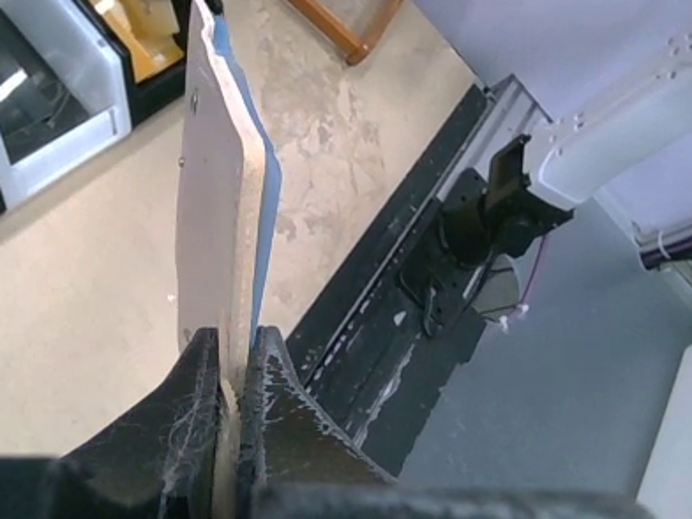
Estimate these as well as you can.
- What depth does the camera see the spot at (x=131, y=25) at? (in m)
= 0.563
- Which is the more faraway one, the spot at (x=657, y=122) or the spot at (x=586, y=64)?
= spot at (x=586, y=64)
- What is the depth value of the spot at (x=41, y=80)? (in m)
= 0.509
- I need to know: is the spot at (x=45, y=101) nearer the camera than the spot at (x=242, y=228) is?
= Nope
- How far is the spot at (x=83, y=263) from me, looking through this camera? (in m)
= 0.502
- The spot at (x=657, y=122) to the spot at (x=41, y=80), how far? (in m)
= 0.469
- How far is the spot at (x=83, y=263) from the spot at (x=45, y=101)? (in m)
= 0.129
